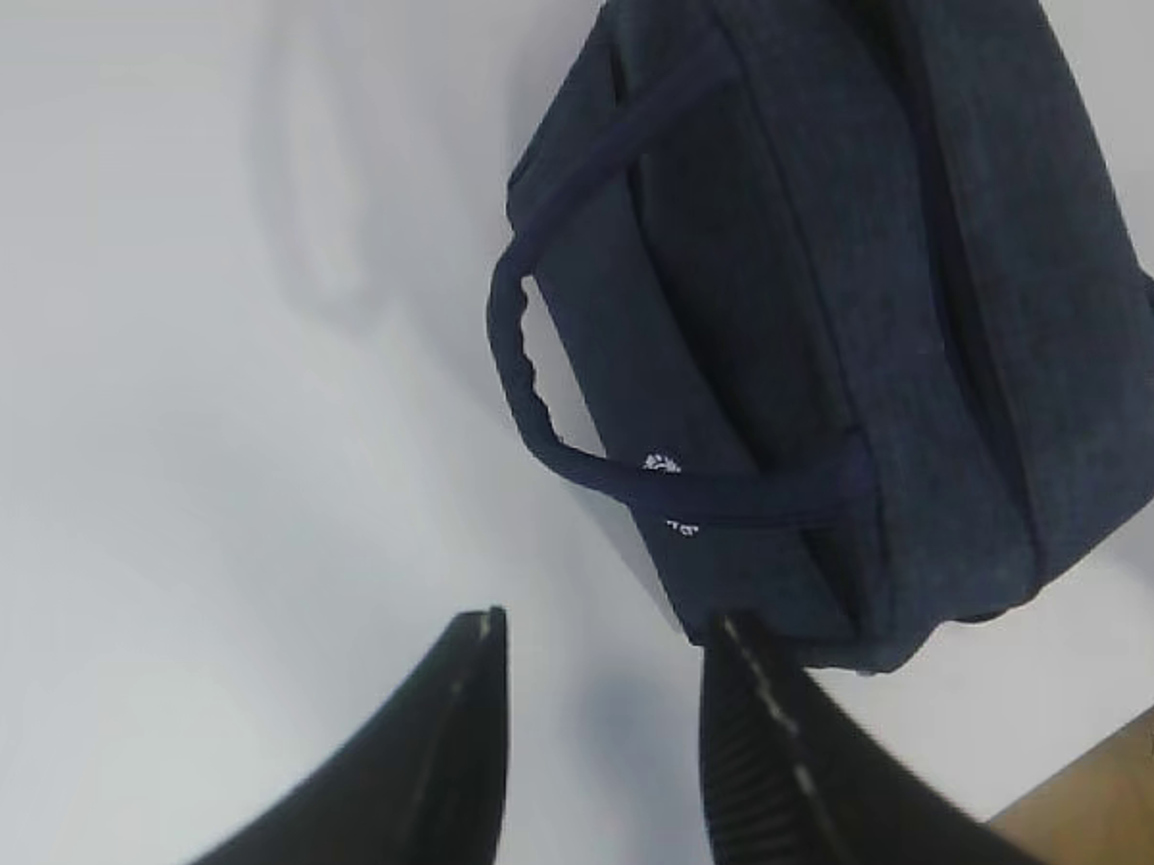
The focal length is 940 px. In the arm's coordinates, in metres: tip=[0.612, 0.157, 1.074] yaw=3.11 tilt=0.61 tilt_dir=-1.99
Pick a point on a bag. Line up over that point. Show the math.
Bag: pixel (870, 337)
Where the gripper would land: (422, 631)
Offset right in the picture ≈ 0.078 m
Offset up in the picture ≈ 0.069 m
Picture right, in the arm's axes = (cos(yaw), sin(yaw)) = (cos(3.11), sin(3.11)) = (-1.000, 0.032)
Picture up, in the arm's axes = (-sin(yaw), cos(yaw)) = (-0.032, -1.000)
Move = offset right × picture right + offset up × picture up = 0.078 × (-1.000, 0.032) + 0.069 × (-0.032, -1.000) = (-0.080, -0.067) m
New position = tip + move = (0.612, 0.157) + (-0.080, -0.067) = (0.532, 0.090) m
Distance to move = √((-0.080)² + (-0.067)²) = 0.104 m
Lined up already (within 0.02 m)? 0.104 ≥ 0.02, so no
